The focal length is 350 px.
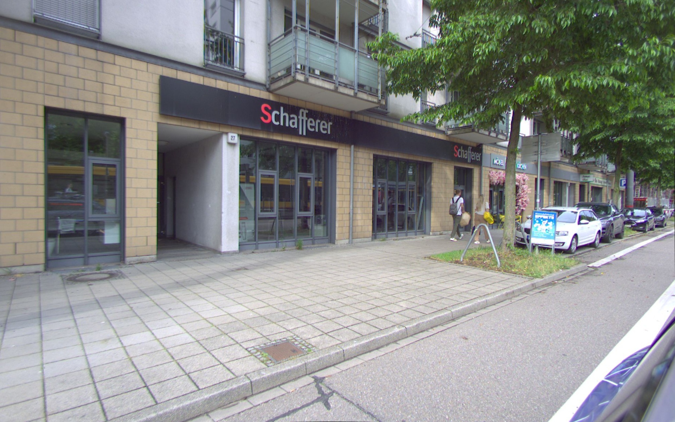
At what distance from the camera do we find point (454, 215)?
13.3 m

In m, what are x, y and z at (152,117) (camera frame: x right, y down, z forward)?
(-3.93, -1.87, 7.57)

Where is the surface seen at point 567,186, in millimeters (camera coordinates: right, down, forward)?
(17526, -1454, 26040)

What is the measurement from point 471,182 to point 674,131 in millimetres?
10116

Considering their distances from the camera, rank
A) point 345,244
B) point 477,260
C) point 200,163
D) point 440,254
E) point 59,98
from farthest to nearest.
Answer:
point 345,244 → point 200,163 → point 440,254 → point 477,260 → point 59,98

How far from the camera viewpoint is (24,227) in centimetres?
628

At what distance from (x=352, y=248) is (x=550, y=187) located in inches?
757

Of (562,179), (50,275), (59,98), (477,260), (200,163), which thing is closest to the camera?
(50,275)

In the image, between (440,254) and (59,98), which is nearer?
(59,98)

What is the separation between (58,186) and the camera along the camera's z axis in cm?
896

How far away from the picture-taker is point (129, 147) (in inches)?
288

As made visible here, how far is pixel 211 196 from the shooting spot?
9.27 m

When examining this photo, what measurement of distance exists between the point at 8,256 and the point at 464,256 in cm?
939

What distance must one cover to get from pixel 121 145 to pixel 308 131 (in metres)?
4.72

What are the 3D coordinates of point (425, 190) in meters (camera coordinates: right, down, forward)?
(3.93, -0.68, 14.80)

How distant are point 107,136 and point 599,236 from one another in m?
16.6

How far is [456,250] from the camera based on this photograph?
10.1 metres

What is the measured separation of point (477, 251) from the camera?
9.89 metres

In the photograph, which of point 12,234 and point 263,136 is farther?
point 263,136

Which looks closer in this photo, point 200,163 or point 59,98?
point 59,98

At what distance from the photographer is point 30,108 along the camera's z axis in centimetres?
627

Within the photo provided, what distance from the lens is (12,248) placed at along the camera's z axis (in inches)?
243

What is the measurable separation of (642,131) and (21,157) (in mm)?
23973
